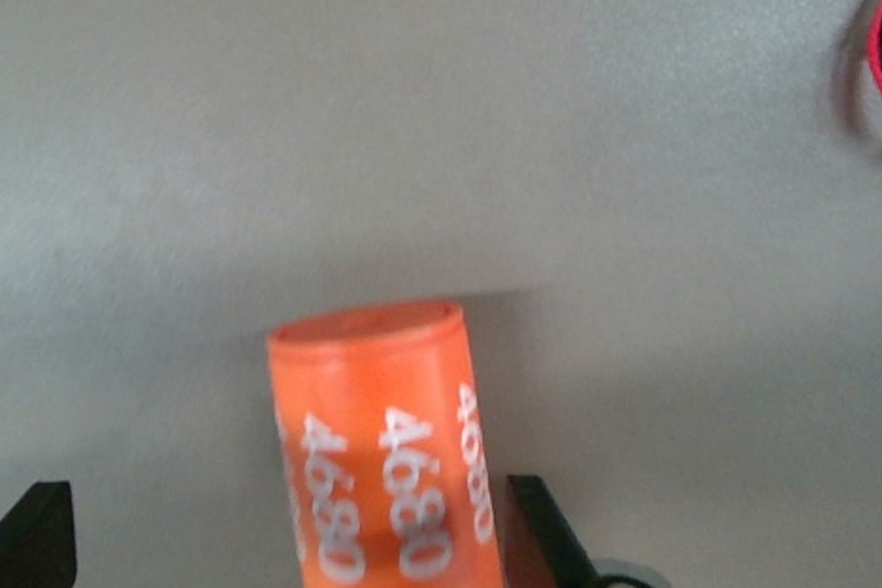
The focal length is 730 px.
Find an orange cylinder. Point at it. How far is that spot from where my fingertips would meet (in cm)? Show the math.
Where the fingertips would meet: pixel (293, 495), depth ≈ 16.4 cm
Orange cylinder: pixel (374, 381), depth ≈ 15.0 cm
Forward = object depth - fingertip depth = 15.0 - 16.4 = -1.4 cm
Right of the fingertips ≈ 1.7 cm
Down from the fingertips ≈ -2.9 cm
Total distance = √(forward² + right² + down²) = √((-1.4)² + 1.7² + (-2.9)²) = 3.6 cm
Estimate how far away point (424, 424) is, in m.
0.15
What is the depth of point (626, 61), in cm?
17.5
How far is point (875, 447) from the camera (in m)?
0.17
